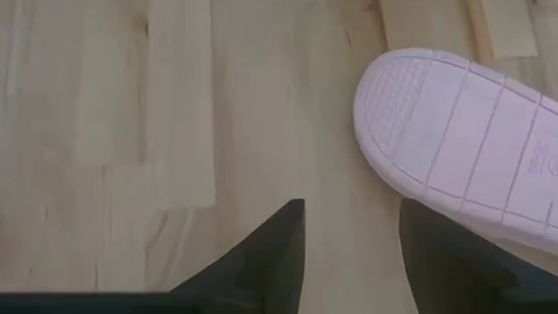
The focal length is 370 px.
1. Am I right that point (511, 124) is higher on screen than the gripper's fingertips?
Yes.
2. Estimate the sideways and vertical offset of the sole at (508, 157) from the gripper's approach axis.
To center the sole at (508, 157) on the tool axis, the gripper moves 4.1 inches right and 1.2 inches down.
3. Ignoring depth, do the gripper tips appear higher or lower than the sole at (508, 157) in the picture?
In the picture, the gripper tips appear lower than the sole at (508, 157).
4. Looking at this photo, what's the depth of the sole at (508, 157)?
The range from the camera to the sole at (508, 157) is 9.0 inches.
